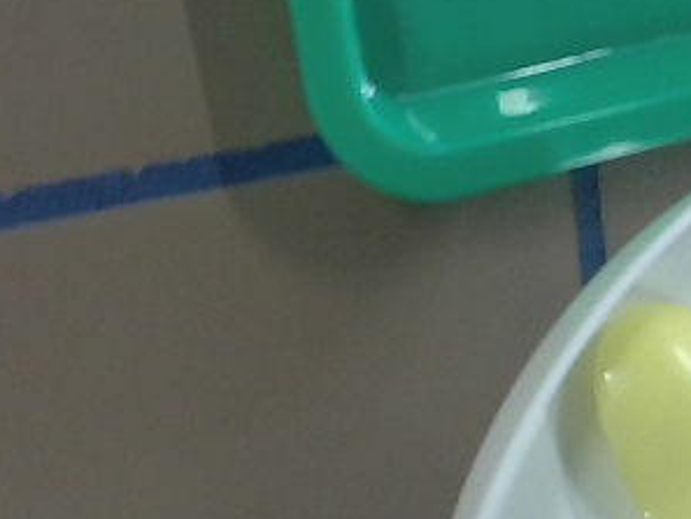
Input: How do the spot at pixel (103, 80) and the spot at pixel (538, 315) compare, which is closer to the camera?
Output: spot at pixel (103, 80)
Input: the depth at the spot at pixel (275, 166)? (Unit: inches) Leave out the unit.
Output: 11.9
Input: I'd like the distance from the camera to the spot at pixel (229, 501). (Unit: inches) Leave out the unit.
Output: 12.5
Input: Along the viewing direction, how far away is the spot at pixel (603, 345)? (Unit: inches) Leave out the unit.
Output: 7.6
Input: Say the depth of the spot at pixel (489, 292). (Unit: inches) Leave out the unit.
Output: 13.0
